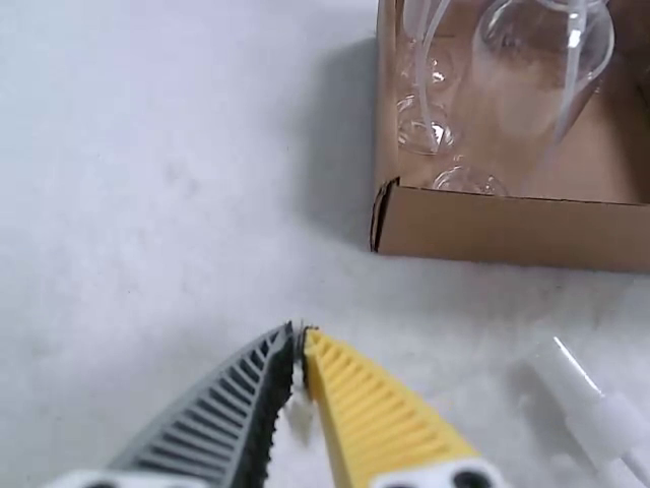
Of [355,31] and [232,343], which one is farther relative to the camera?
[355,31]

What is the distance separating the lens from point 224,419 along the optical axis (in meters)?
0.093

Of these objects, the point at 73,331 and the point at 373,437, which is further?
the point at 73,331

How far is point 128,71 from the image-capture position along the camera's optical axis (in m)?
0.258

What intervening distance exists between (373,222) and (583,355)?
98 millimetres

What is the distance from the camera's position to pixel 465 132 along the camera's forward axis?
0.778 feet

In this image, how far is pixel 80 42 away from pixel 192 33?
66 millimetres

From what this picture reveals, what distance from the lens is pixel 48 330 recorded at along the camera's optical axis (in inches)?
7.33

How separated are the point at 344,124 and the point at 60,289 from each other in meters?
0.152

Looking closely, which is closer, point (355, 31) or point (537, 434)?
point (537, 434)

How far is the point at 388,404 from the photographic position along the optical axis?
10.0 centimetres

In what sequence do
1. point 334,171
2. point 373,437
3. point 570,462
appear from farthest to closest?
point 334,171 > point 570,462 > point 373,437

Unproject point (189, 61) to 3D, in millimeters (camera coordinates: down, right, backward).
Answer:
(-104, -78, -262)

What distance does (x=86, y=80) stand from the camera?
0.837 ft

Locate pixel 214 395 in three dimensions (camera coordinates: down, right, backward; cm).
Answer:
(3.3, -2.4, -10.0)

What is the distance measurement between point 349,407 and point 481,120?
18.6cm

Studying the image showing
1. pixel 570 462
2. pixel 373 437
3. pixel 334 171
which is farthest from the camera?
pixel 334 171

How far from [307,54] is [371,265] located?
0.136 metres

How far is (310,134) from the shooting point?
0.767 ft

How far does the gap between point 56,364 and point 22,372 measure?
0.042ft

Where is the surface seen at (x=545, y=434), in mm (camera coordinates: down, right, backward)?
(69, 80, -168)

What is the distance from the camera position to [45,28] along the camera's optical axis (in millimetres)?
277

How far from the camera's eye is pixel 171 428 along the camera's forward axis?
87 millimetres
